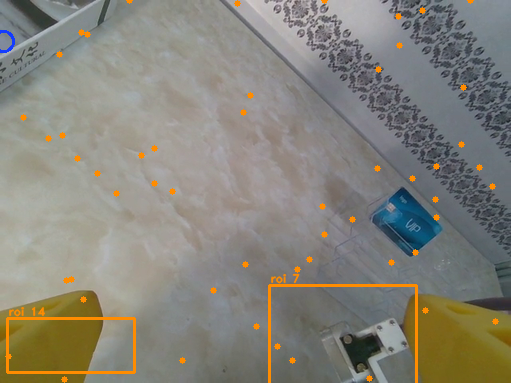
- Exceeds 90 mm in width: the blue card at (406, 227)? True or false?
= False
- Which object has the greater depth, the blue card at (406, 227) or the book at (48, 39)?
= blue card
